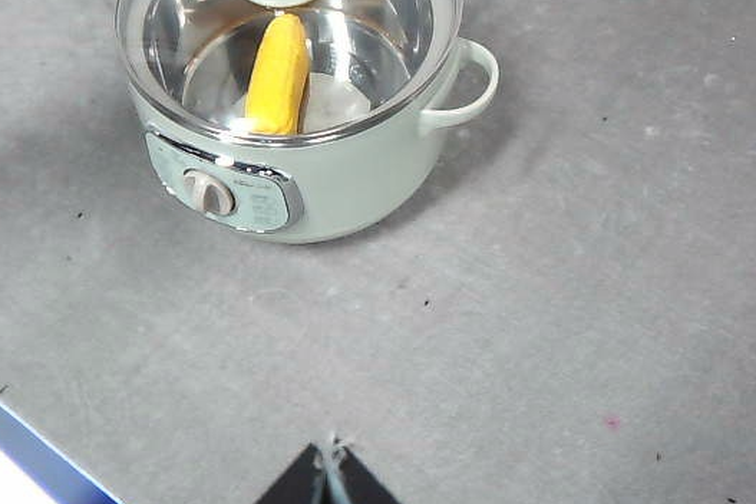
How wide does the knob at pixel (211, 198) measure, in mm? Roughly 31mm.
